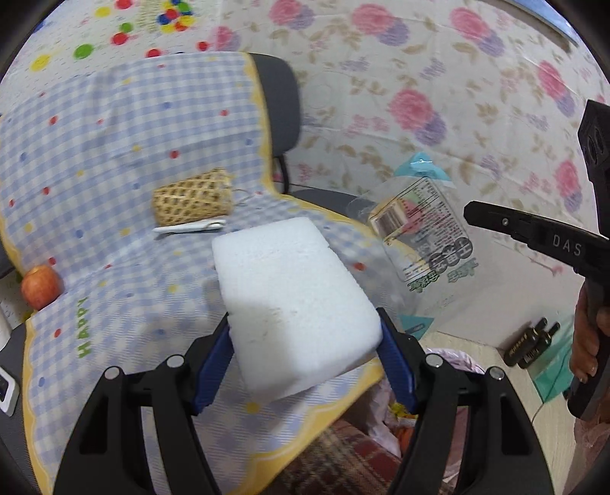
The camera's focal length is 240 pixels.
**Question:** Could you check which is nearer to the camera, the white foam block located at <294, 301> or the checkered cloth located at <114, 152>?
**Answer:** The white foam block.

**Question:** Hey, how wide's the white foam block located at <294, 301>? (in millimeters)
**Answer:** 67 millimeters.

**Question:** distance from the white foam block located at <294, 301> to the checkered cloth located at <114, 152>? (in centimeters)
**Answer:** 39.0 centimeters.

